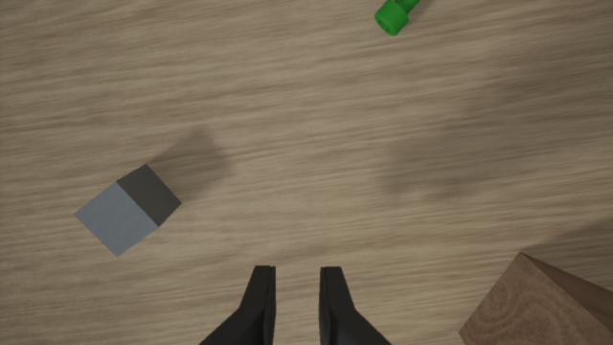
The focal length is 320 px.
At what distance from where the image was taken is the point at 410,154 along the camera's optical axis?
154mm

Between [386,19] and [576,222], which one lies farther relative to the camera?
[576,222]

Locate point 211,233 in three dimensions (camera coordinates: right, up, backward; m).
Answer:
(-0.051, -0.032, -0.168)

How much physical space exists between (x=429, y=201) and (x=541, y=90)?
0.232 feet

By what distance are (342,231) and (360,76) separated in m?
0.079

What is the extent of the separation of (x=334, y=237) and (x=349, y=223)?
1.1 centimetres

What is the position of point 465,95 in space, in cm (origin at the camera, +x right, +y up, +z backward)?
(7.3, 3.5, -14.5)

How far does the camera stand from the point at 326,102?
0.146 m

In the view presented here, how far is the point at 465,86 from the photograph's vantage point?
0.143m

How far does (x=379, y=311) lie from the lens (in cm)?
18.3

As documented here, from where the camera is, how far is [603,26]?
0.135 meters

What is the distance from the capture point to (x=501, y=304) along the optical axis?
0.545 feet

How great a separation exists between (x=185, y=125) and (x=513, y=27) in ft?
0.501

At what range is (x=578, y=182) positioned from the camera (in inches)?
6.20

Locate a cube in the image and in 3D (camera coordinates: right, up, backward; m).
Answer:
(128,210), at (-0.076, -0.016, -0.135)

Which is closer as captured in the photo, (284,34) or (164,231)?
(284,34)

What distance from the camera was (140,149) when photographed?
15.4cm
